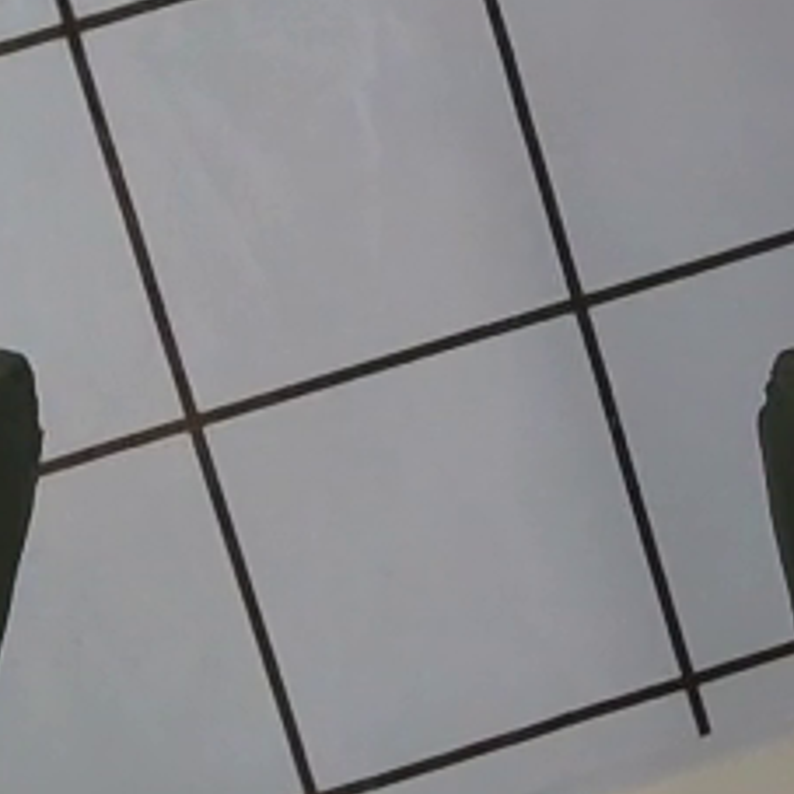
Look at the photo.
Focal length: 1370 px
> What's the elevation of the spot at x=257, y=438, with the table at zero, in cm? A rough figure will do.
It's 0cm up.
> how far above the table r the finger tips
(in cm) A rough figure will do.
The tips are 13cm up.
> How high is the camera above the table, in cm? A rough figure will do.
It's 28cm up.
